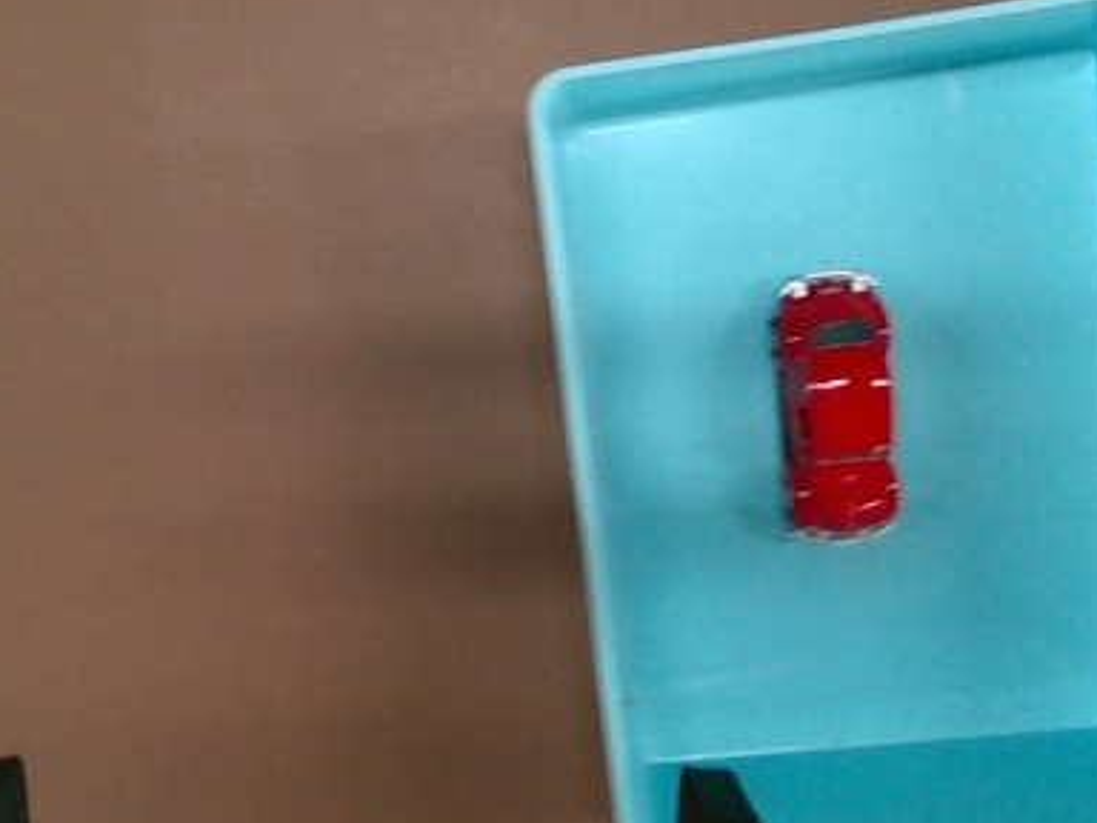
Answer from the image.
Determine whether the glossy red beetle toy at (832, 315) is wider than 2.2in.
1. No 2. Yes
1.
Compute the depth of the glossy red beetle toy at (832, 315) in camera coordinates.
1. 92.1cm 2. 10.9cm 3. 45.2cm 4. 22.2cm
3.
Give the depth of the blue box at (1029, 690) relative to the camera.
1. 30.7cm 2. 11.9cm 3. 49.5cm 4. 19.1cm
3.
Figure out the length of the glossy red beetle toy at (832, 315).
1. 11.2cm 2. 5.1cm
1.
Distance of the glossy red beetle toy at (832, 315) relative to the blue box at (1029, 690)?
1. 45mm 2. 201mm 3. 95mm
2.
